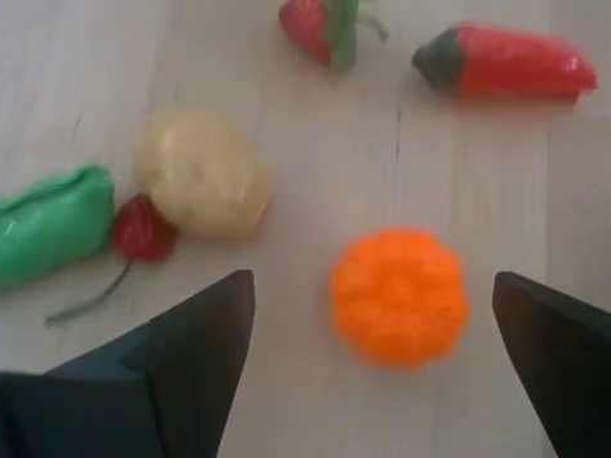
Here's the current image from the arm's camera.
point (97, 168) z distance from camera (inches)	6
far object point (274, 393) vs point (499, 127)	point (499, 127)
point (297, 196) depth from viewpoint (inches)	7
